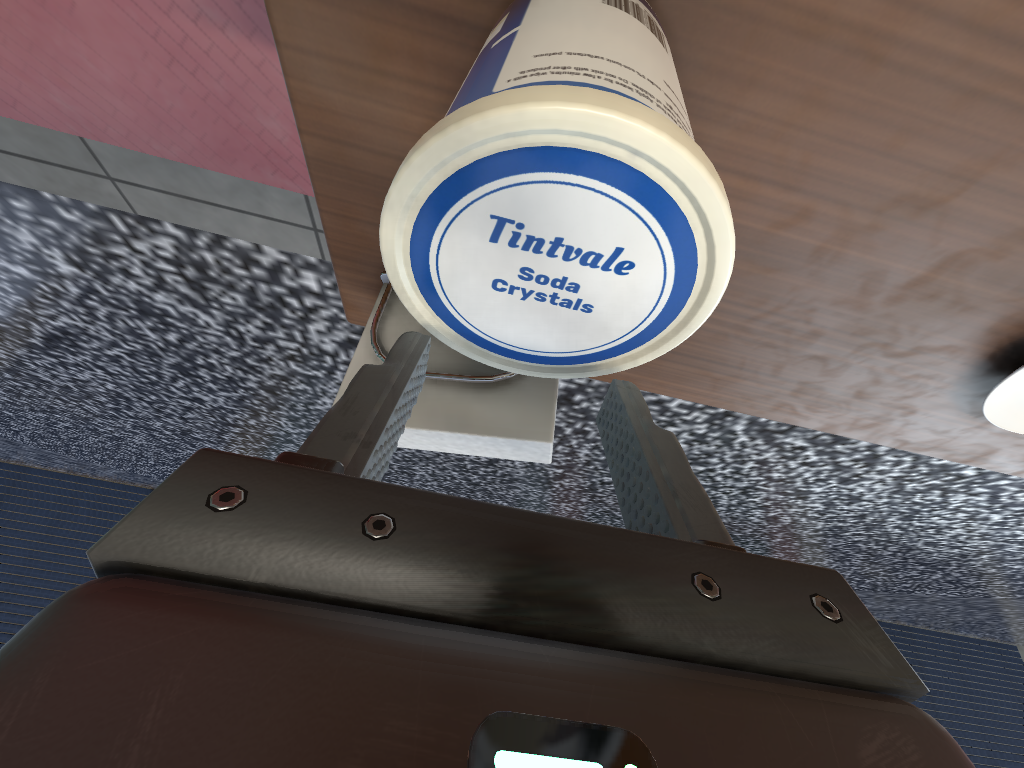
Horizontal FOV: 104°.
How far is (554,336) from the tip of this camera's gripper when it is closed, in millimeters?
22

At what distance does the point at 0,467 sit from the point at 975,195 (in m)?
9.328

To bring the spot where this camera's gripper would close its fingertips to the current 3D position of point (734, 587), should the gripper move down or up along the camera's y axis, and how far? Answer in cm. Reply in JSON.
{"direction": "down", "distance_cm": 3.4}

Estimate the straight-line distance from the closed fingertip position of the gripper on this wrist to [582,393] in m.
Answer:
1.756

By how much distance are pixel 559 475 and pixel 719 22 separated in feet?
9.428

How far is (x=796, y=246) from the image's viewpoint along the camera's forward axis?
24.8 cm

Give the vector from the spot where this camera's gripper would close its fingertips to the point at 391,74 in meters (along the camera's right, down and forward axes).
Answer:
(-0.062, -0.152, 0.046)

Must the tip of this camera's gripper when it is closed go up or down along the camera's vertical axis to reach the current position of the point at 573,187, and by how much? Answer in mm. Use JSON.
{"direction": "up", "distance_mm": 48}

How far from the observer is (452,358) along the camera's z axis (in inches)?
10.93

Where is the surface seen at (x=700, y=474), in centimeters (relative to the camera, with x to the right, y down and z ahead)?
(118.7, 57.0, 252.0)

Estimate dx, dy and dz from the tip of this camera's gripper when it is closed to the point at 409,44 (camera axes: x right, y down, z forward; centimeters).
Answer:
(-5.0, -15.7, 3.4)

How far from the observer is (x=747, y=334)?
1.053 ft

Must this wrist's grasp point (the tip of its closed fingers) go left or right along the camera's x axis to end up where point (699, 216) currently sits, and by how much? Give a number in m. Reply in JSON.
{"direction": "right", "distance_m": 0.046}

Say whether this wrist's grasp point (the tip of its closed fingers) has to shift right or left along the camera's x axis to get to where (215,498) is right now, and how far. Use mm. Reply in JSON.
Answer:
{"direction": "left", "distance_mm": 42}

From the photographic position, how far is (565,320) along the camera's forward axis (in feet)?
0.476

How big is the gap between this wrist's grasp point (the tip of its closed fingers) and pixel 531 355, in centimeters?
1.8

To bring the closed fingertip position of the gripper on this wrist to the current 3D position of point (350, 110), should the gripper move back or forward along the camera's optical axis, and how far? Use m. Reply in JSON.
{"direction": "forward", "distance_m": 0.063}

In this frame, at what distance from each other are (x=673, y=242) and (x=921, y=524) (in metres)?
3.926

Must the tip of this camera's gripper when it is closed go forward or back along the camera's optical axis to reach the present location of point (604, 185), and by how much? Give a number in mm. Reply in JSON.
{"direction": "back", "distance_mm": 53}

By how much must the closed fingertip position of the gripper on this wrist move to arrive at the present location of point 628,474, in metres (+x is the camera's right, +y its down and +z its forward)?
(0.032, 0.028, -0.034)
